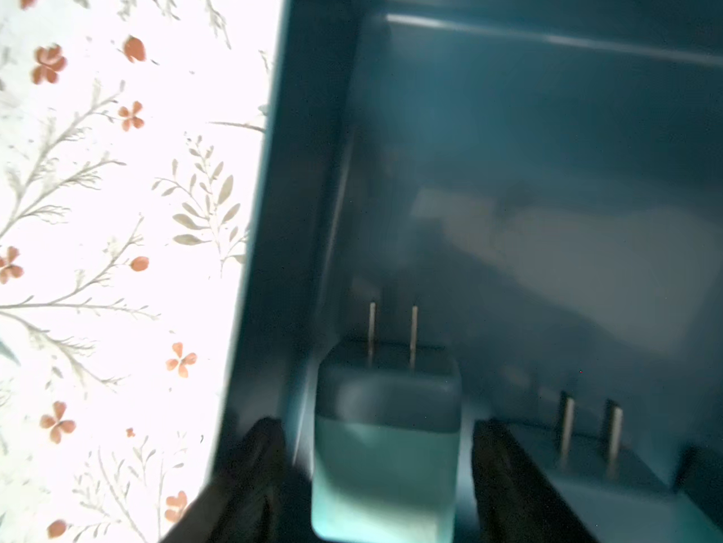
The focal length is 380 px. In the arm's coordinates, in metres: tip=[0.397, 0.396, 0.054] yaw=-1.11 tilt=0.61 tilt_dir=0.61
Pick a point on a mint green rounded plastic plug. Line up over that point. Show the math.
Mint green rounded plastic plug: at (385, 463)
Spot straight below the gripper: (388, 435)
Error right in the picture ≈ 0.000 m
Error up in the picture ≈ -0.007 m
Picture right, in the arm's axes = (cos(yaw), sin(yaw)) = (cos(-1.11), sin(-1.11)) = (0.445, -0.896)
Picture up, in the arm's axes = (-sin(yaw), cos(yaw)) = (0.896, 0.445)
Move = error right × picture right + error up × picture up = 0.000 × (0.445, -0.896) + (-0.007) × (0.896, 0.445) = (-0.006, -0.003) m
Goal = tip + move = (0.397, 0.396) + (-0.006, -0.003) = (0.391, 0.393) m
Length of the move = √((-0.006)² + (-0.003)²) = 0.007 m
Already lined up (within 0.02 m)? 0.007 < 0.02, so yes
